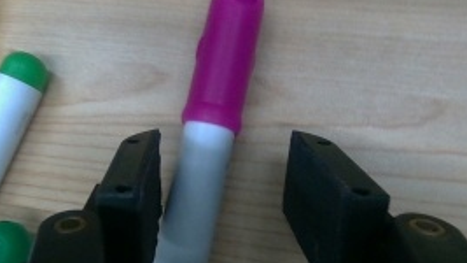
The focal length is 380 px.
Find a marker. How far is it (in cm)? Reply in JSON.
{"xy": [210, 114], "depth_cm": 10.6}
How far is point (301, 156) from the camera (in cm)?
8.4
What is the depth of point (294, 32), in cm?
12.0
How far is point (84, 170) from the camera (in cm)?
12.1
